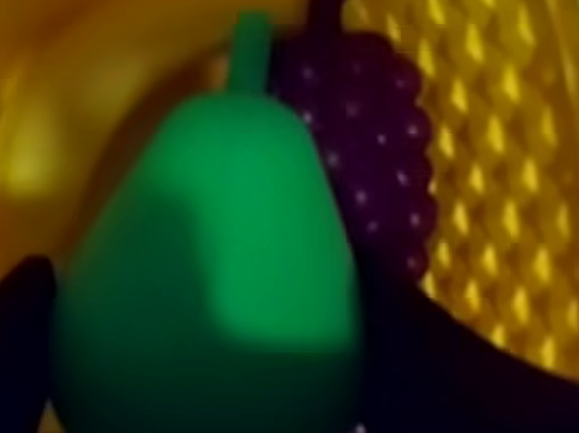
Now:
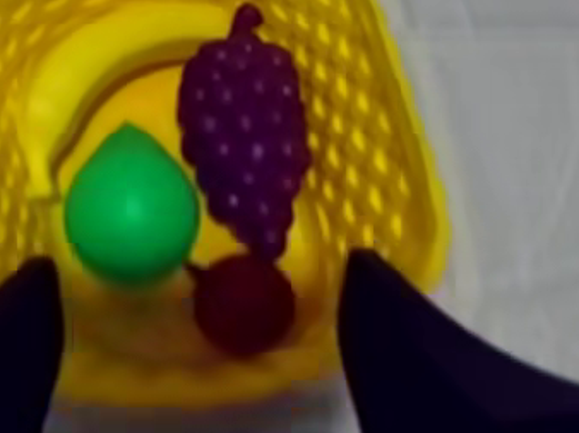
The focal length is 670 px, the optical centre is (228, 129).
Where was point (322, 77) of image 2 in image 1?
[461, 107]
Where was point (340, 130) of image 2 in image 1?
[477, 186]
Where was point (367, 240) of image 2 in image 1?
[495, 340]
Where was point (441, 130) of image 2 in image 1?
hidden
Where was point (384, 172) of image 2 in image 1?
[544, 277]
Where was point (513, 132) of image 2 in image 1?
out of view
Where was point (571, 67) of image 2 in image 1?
out of view
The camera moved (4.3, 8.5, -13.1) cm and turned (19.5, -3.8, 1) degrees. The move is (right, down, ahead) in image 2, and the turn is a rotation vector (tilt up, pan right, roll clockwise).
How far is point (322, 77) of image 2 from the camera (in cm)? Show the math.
In image 1: (461, 107)
Lens distortion: too large to triangulate
Depth by eye ≈ 32.6 cm
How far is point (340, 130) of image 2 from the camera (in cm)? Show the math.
In image 1: (477, 186)
Lens distortion: too large to triangulate
Depth by eye ≈ 31.8 cm
